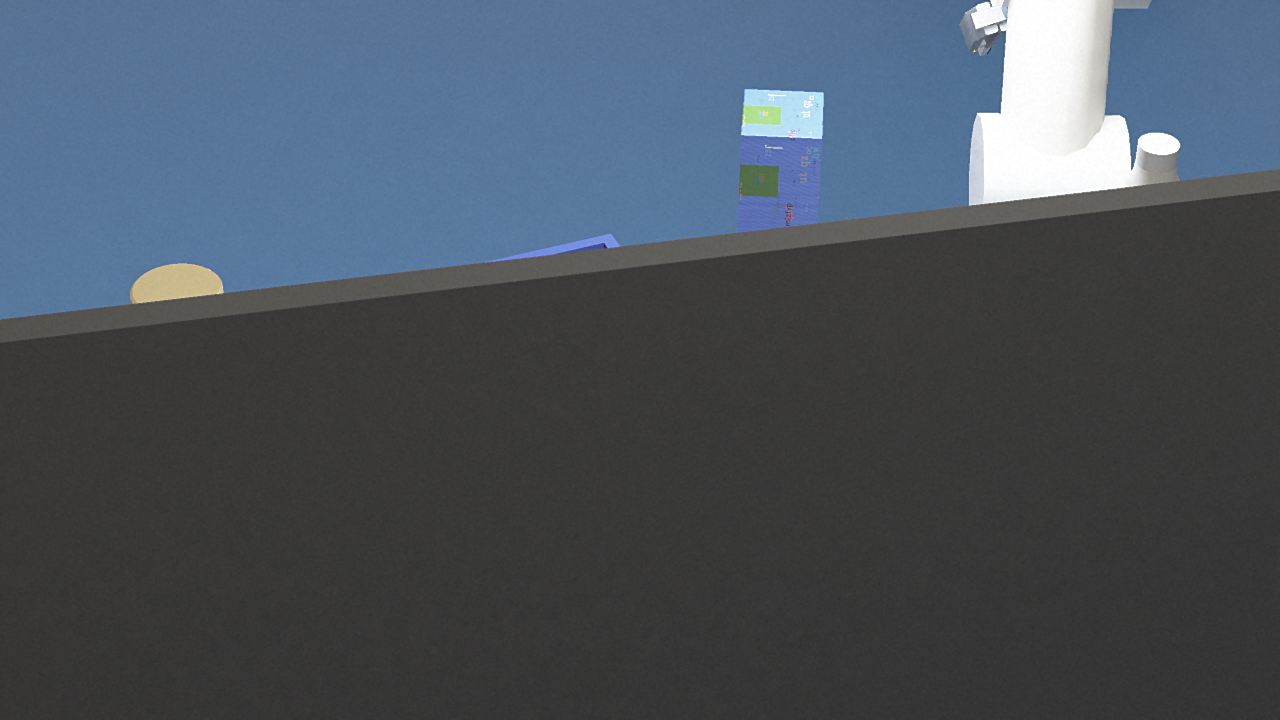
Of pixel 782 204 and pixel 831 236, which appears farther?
pixel 782 204

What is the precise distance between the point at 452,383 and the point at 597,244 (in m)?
0.78

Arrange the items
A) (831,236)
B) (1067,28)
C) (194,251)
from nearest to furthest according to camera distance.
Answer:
(831,236), (1067,28), (194,251)

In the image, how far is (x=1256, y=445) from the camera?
149.8 centimetres

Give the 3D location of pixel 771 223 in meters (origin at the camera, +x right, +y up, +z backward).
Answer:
(0.108, 0.112, -2.126)

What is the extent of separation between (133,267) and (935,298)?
7.915 feet

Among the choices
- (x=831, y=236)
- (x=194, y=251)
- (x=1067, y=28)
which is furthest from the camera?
(x=194, y=251)

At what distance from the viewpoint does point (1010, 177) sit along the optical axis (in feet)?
6.75

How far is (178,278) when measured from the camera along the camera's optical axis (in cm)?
208.5

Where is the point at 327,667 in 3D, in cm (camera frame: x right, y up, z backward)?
(-17.5, -17.2, -144.3)

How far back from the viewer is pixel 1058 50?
6.645 ft

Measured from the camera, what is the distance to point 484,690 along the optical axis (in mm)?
1480

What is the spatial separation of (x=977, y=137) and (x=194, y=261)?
178.2 centimetres

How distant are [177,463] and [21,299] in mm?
2315

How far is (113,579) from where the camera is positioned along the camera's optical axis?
1374mm

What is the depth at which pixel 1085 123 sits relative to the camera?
2.05 metres

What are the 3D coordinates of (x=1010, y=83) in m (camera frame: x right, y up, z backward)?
(0.296, 0.221, -2.062)

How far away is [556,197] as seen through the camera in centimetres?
378.2

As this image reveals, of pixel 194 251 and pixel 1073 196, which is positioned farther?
pixel 194 251

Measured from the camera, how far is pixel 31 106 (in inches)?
156.72

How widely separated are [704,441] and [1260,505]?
35.6 cm

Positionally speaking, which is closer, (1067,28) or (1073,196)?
(1073,196)

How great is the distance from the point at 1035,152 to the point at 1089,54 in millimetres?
89
